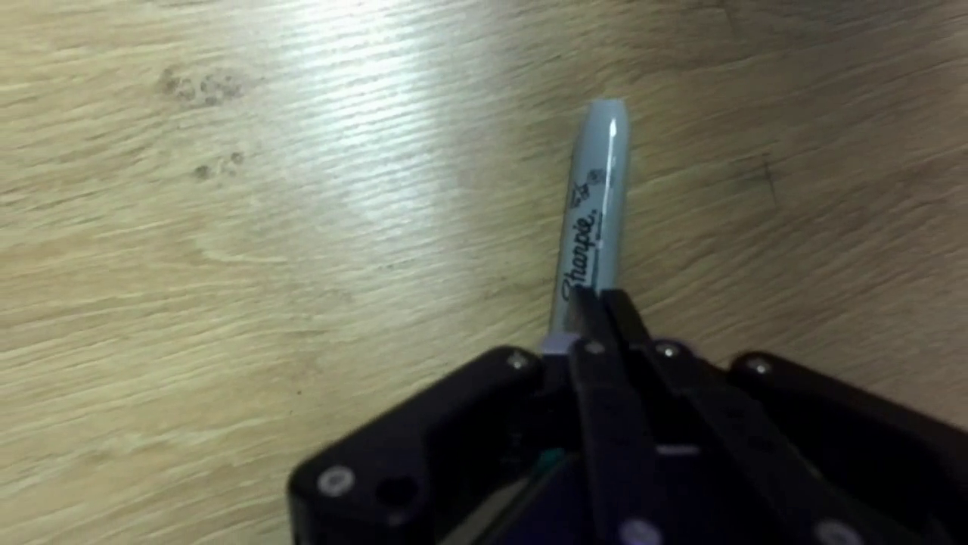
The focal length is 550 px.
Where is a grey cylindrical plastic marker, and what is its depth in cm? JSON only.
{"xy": [600, 156], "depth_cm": 18.3}
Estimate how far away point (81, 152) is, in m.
0.177
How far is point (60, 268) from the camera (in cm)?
17.4
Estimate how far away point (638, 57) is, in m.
0.204
